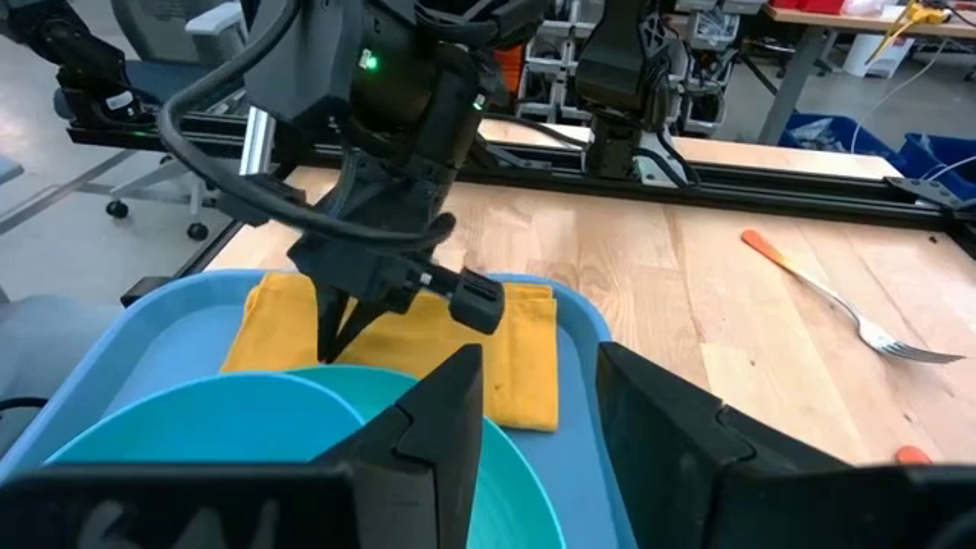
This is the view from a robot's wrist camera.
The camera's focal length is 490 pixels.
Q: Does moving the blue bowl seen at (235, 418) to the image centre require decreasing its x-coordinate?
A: no
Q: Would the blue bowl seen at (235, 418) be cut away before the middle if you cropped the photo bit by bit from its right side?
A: no
